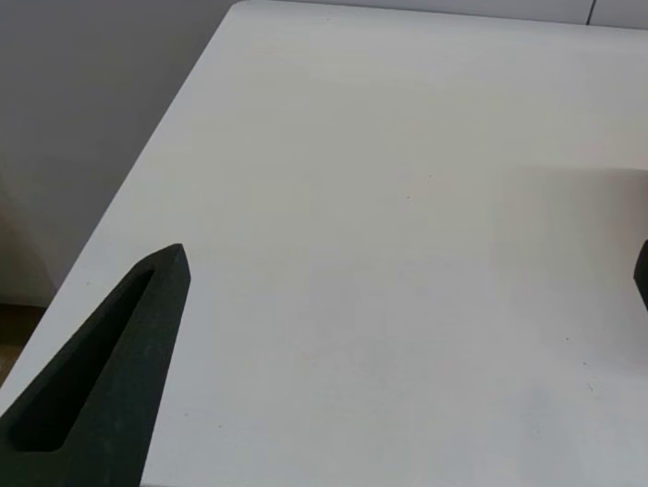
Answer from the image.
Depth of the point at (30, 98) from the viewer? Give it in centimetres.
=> 85.3cm
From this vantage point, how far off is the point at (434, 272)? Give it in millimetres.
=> 391mm
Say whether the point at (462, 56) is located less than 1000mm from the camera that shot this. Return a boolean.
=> true
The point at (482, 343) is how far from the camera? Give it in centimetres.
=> 34.7cm
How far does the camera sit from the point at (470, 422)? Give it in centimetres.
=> 30.8cm
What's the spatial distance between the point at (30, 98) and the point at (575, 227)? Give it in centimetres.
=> 74.1cm
